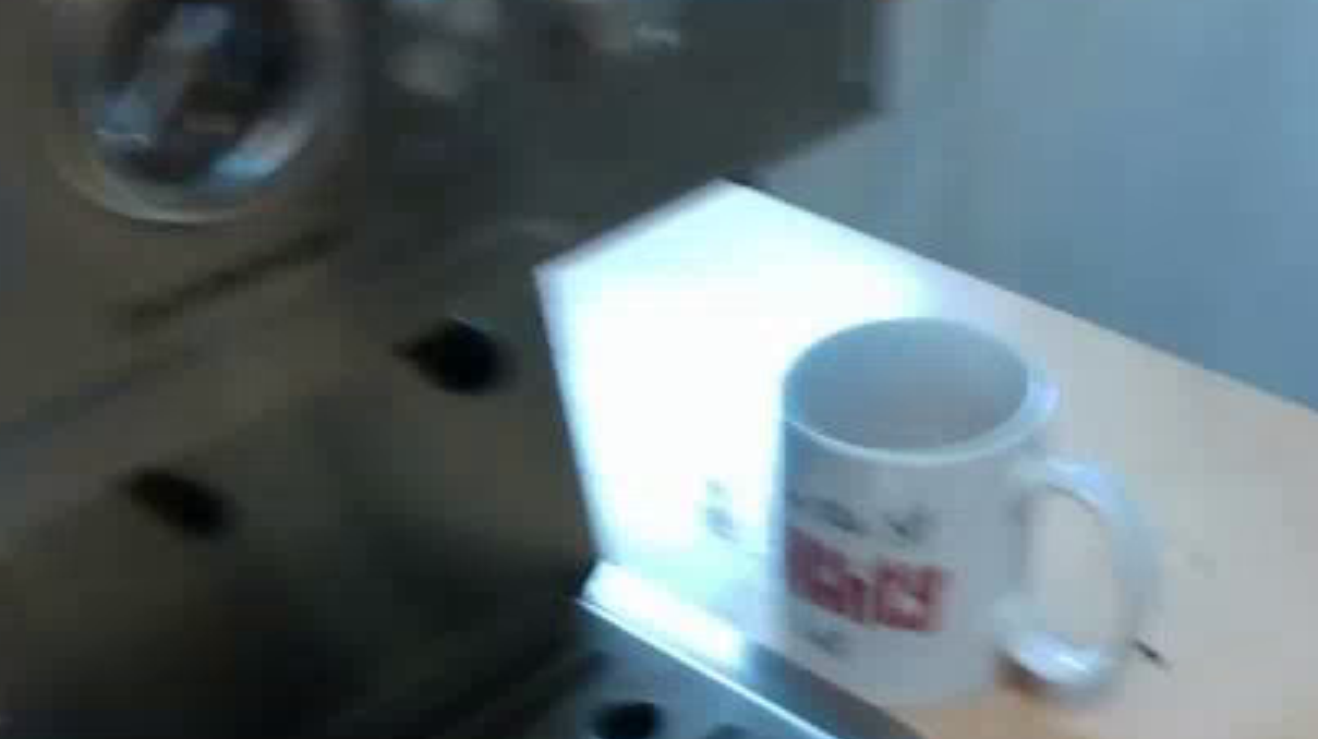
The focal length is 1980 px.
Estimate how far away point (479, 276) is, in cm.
33.2
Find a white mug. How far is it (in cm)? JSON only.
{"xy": [910, 472], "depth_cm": 54.0}
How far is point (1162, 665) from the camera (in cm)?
62.1
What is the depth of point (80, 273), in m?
0.272
